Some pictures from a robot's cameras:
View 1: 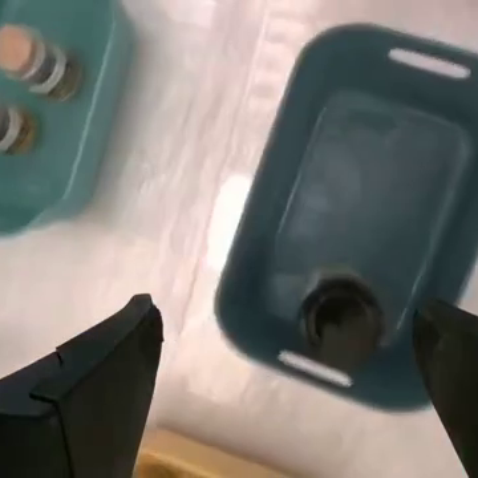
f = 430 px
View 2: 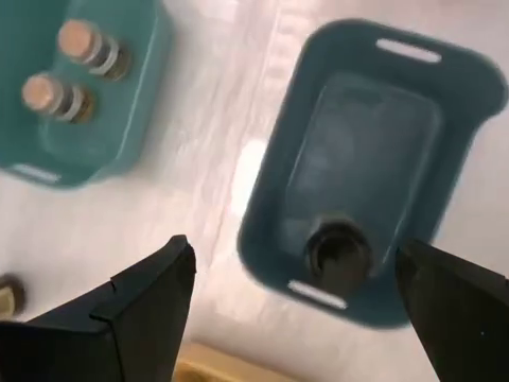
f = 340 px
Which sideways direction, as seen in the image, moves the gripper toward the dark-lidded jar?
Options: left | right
right
